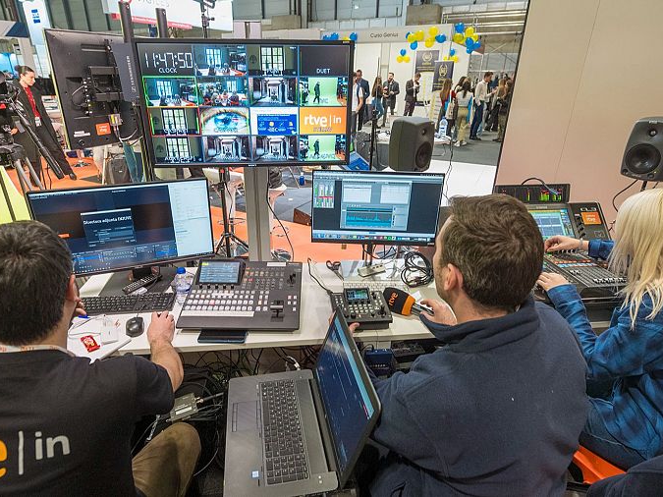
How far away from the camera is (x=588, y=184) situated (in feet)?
11.6

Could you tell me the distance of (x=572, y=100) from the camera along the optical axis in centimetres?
341

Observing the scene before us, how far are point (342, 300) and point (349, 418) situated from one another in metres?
0.65

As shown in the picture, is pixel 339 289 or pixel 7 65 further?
pixel 7 65

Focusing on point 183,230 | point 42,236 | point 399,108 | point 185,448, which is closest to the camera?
point 42,236

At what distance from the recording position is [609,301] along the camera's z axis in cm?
186

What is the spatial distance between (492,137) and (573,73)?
7.68 m

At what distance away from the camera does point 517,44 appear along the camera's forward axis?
469 inches

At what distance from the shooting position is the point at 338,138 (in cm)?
189

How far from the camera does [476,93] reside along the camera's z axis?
32.2 ft

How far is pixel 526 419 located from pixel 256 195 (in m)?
1.64

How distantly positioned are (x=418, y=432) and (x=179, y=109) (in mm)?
1610

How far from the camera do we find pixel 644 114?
3.18 m

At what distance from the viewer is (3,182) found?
8.34ft

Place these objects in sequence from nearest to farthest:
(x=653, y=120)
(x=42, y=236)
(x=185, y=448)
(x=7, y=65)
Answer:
(x=42, y=236) → (x=185, y=448) → (x=653, y=120) → (x=7, y=65)

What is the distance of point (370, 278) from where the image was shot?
6.64 ft

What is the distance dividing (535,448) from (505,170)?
3.48 metres

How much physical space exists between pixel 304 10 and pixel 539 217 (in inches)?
533

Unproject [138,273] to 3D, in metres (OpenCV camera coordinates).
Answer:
(-0.95, 0.12, 1.88)

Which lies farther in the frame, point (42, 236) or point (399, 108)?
point (399, 108)

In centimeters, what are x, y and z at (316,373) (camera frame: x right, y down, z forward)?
(-6, 49, 154)

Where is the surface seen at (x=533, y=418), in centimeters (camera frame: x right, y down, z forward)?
(43, 37, 87)

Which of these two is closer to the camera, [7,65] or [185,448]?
[185,448]
